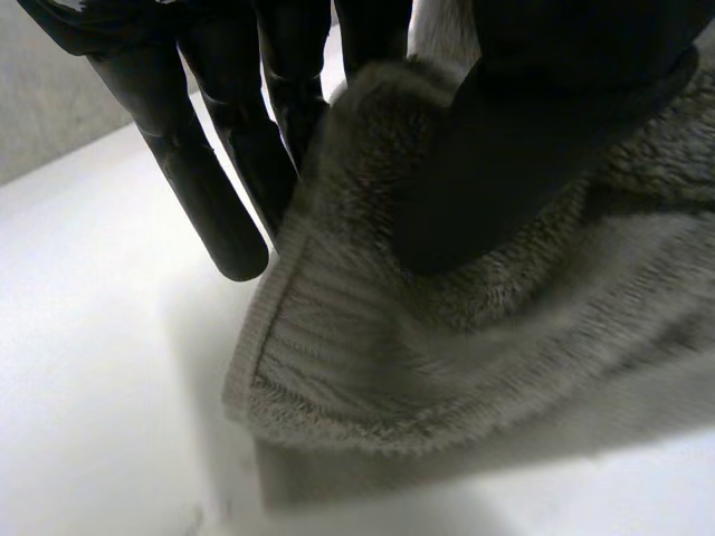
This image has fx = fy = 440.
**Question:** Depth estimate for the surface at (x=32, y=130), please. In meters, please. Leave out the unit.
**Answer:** 0.523

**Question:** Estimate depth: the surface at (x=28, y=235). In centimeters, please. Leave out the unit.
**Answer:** 37.9

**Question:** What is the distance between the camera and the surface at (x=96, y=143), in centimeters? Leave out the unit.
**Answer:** 54.6

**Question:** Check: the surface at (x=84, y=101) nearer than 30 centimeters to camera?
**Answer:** no

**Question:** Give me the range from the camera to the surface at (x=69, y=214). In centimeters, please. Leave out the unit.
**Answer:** 38.7

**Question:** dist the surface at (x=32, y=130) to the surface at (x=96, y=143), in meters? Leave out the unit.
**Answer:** 0.068

